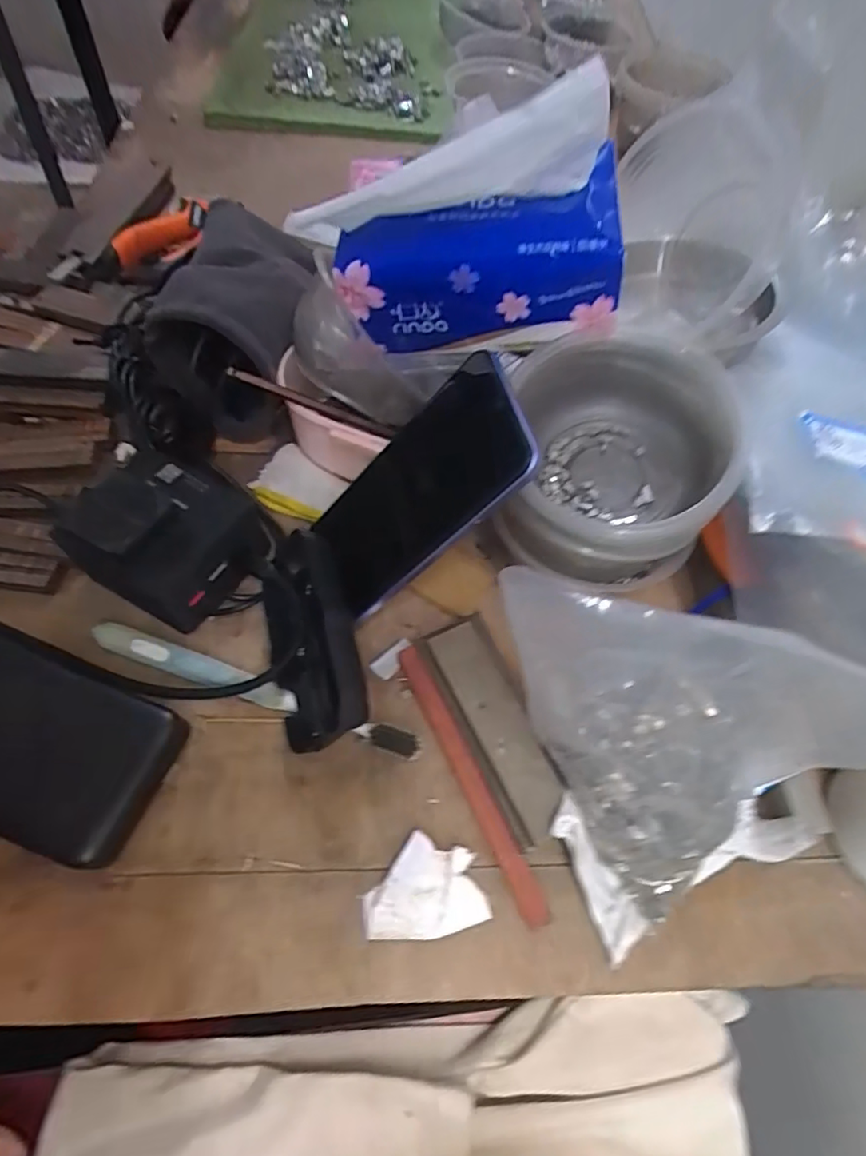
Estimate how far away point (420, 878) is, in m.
0.264
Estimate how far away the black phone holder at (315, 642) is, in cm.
29.6
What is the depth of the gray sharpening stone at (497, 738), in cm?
29.6
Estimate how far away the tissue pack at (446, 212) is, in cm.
28.2
